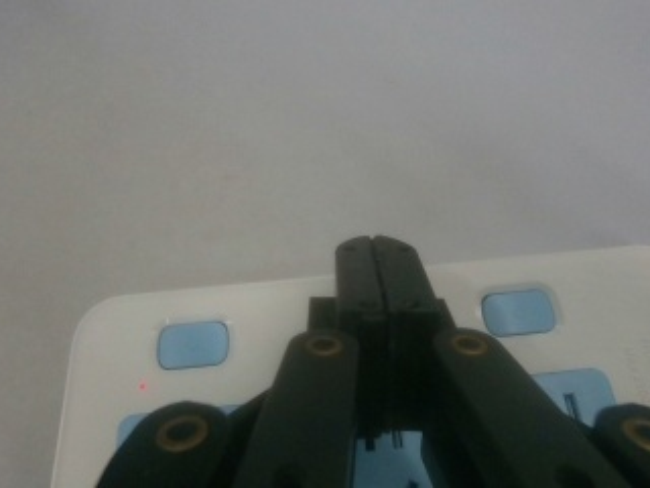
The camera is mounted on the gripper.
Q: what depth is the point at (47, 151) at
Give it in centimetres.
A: Estimated at 17.3 cm.
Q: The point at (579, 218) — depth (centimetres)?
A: Close to 15.4 cm.
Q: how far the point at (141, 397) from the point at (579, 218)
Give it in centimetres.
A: 15.0 cm
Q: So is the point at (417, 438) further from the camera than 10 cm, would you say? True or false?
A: False.
